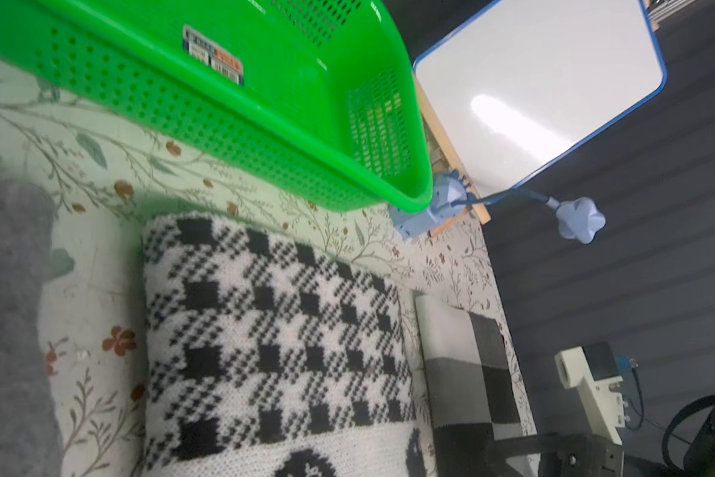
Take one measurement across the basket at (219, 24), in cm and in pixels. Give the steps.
Actual span ~ 34.5 cm
Edges: (11, 62), (409, 62)
Span in pixels = 409 - 11 = 398 px
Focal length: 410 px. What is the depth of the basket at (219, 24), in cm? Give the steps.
Depth = focal length * actual span / span in pixels = 410 * 34.5 / 398 = 35.5 cm
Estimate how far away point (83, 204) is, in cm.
23.8
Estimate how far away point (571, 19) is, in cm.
51.5
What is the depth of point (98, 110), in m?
0.262
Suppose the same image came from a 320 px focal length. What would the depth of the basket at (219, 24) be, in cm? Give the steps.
Depth = focal length * actual span / span in pixels = 320 * 34.5 / 398 = 27.7 cm
